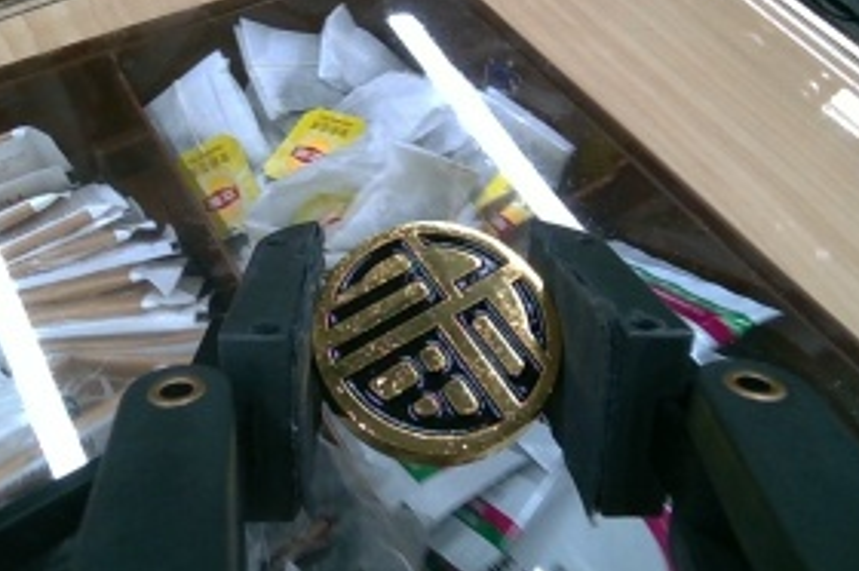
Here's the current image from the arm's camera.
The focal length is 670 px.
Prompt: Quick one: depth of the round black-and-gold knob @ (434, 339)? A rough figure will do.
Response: 9 centimeters

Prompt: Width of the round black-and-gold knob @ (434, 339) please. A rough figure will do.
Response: 3 centimeters

